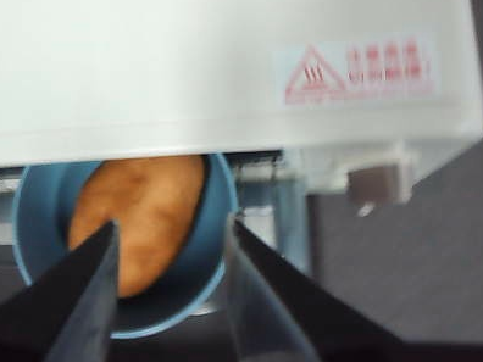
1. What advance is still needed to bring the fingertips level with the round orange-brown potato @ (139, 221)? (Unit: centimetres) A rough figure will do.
12 centimetres
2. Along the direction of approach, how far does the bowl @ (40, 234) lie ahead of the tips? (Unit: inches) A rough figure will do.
6 inches
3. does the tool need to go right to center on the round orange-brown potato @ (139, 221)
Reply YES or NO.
NO
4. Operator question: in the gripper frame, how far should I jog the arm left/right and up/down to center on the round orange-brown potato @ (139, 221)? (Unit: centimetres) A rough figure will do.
left by 2 centimetres / down by 7 centimetres
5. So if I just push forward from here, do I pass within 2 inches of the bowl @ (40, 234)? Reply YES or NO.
NO
